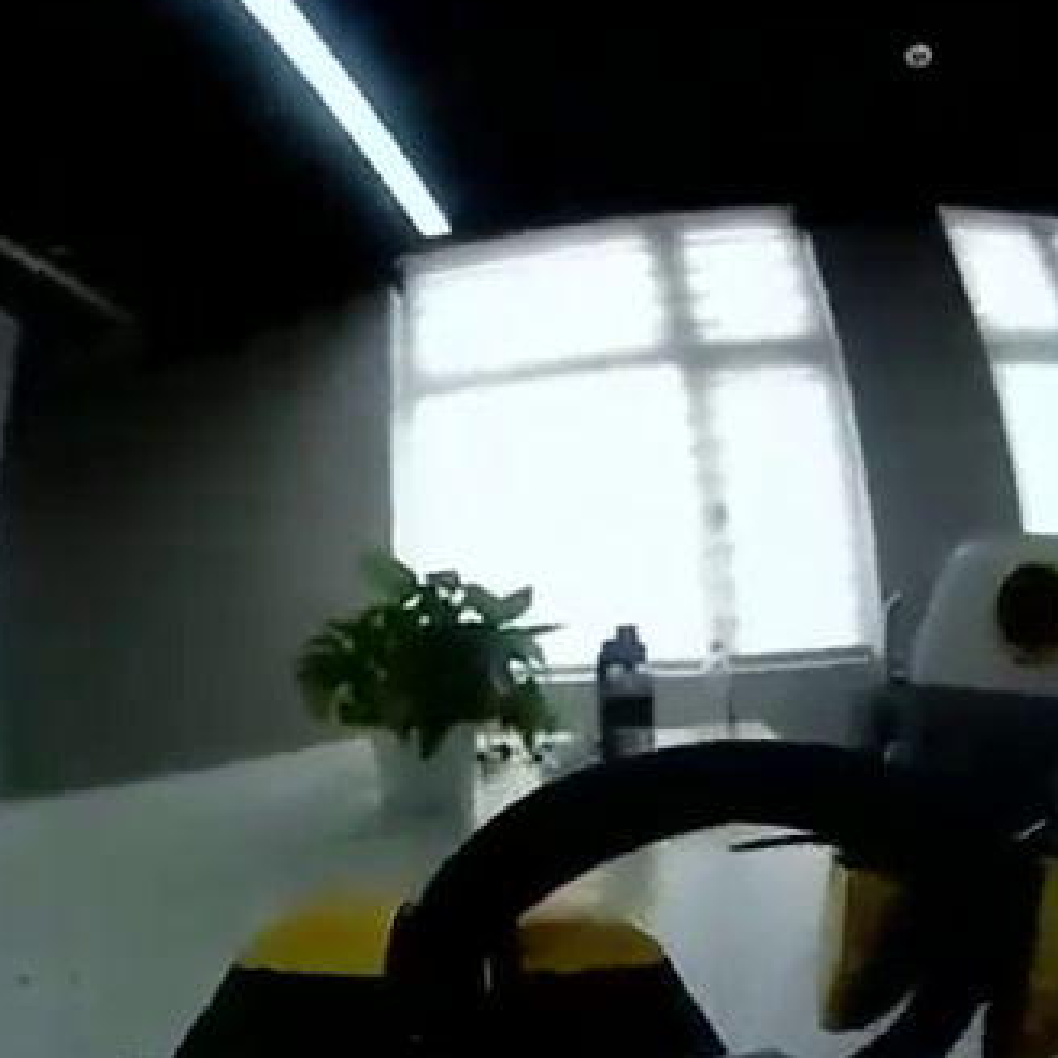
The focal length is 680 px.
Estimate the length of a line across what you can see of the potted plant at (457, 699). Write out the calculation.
True span: about 38.3 cm
Endpoints: (297, 661), (548, 721)
Span in the image = sqrt((548 - 297)^2 + (721 - 661)^2) = 258 px
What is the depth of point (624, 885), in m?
0.562
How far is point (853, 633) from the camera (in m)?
1.989
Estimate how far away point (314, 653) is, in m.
1.012
